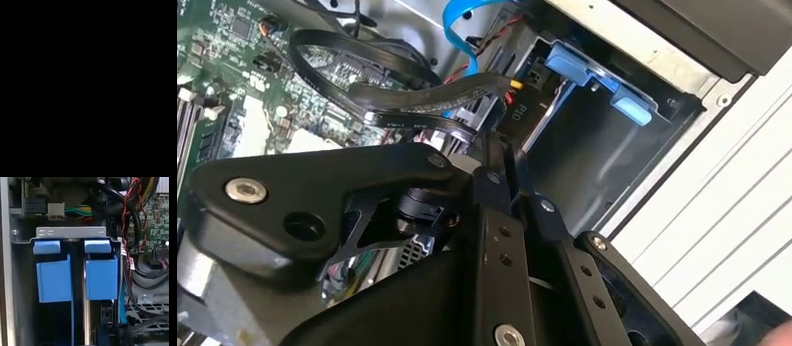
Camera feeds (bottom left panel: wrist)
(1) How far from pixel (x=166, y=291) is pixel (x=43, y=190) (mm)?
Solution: My estimate is 202 mm.
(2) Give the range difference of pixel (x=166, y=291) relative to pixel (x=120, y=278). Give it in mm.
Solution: Roughly 143 mm farther from the camera.
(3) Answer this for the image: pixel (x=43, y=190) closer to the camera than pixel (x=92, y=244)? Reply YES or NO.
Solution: NO
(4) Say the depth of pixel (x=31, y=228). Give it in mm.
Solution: Roughly 183 mm.
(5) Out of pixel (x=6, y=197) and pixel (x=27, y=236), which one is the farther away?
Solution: I'd go with pixel (x=27, y=236).
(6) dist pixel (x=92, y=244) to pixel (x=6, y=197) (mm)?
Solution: I get 57 mm.
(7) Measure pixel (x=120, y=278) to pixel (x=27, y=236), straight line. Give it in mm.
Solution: ~70 mm
